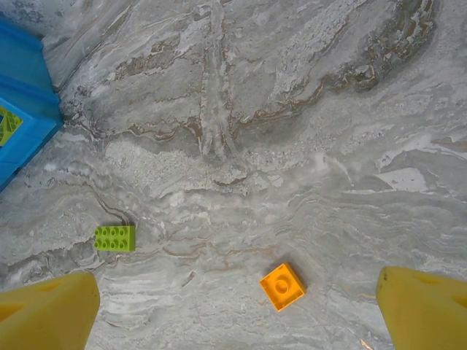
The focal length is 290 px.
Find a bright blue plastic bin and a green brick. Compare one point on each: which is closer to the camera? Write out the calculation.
Bright blue plastic bin: at (28, 96), depth: about 42.9 cm
Green brick: at (112, 238), depth: about 36.6 cm
Compare the depths: 36.6 < 42.9
Closer: green brick
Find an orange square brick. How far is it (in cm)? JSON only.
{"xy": [282, 287], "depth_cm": 26.0}
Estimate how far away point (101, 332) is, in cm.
37.0
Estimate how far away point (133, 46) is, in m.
0.41
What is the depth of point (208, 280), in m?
0.31
